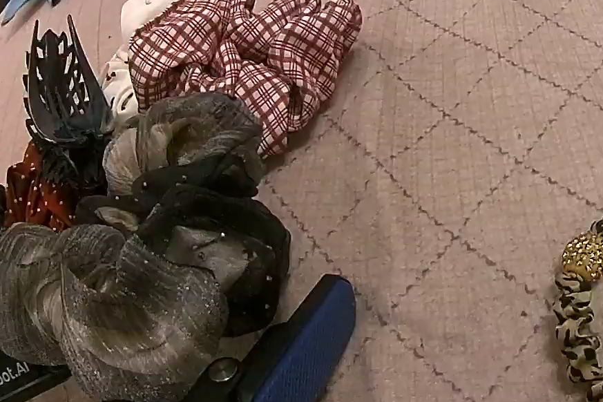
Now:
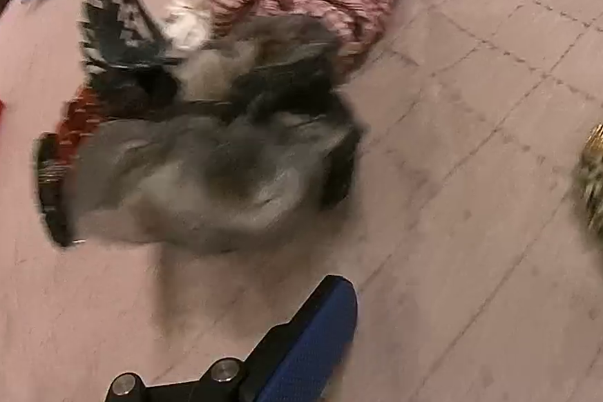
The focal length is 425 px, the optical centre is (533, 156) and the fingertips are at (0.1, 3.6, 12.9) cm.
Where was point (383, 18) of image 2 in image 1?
[329, 84]
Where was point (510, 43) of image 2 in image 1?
[477, 117]
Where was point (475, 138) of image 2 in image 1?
[428, 251]
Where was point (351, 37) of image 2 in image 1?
[287, 111]
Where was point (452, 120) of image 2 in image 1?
[401, 226]
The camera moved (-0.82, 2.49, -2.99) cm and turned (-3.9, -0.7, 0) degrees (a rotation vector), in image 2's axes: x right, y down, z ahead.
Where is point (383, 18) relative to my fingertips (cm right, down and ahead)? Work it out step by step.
In image 1: (329, 84)
Lens distortion: too large to triangulate
Estimated depth ≈ 17.6 cm
Right of the camera ≈ -6.8 cm
Down from the camera ≈ -6.2 cm
From the fingertips = (right, down, depth) - fingertips = (-6.8, -6.2, 17.6) - (0.1, 3.6, 12.9) = (-6.9, -9.8, 4.7) cm
Between the fingers? no
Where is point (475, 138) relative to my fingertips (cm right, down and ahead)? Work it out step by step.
In image 1: (428, 251)
Lens distortion: small
With the camera's turn undone = (428, 251) rotated by (3.9, 0.7, 0) degrees = (435, 221)
Shift in y = 221 - 138 = 83 px
Pixels from centre = 221 - 156 = 65 px
Depth = (focal length * move down - pixels from centre * move ahead) / shift = (425 * 2.49 - 65 * (-2.99)) / 83 = (1058.25 - (-194.35)) / 83 = 1252.6 / 83 = 15.1 cm
Right of the camera = (x - centre x) * depth / focal length = (475 - 533) * 15.1 / 425 = -2.1 cm
Down from the camera = (y - centre y) * depth / focal length = (138 - 156) * 15.1 / 425 = -0.6 cm
From the fingertips = (right, down, depth) - fingertips = (-2.1, -0.6, 15.1) - (0.1, 3.6, 12.9) = (-2.2, -4.2, 2.2) cm
Between the fingers? no
